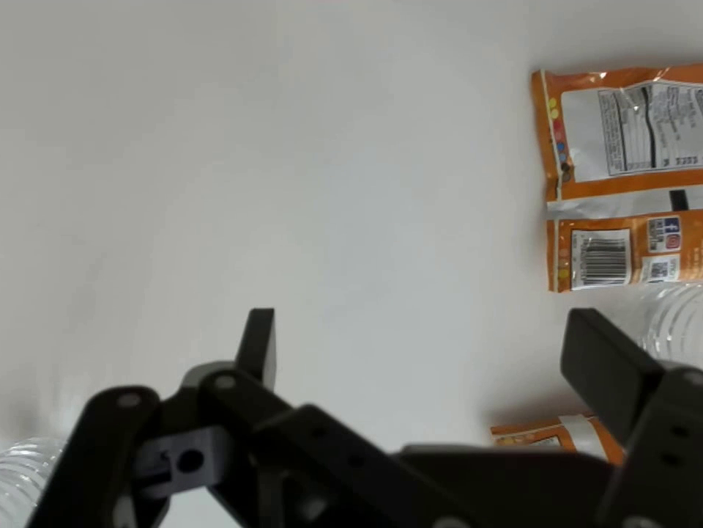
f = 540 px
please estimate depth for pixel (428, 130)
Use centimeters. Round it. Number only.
34
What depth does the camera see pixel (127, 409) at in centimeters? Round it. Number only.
10
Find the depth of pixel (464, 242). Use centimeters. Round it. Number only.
34
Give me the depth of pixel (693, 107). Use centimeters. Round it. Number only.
32
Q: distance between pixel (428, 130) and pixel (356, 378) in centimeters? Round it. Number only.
16
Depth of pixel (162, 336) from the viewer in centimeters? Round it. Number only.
33
